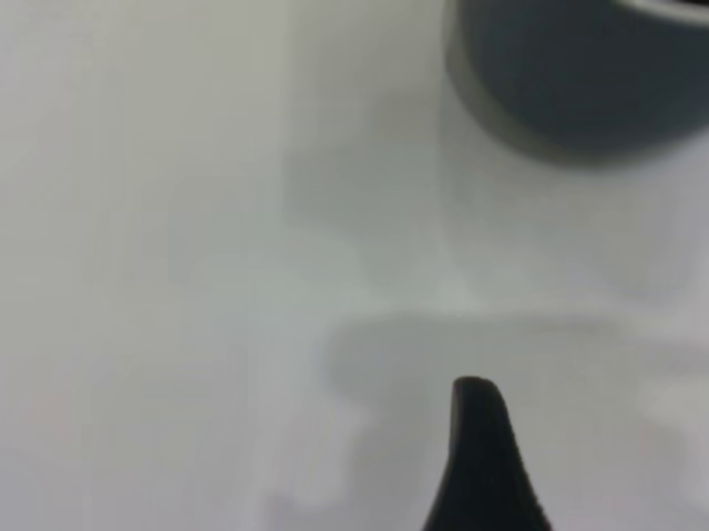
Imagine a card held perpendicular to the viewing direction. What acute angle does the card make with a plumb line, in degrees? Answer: 81
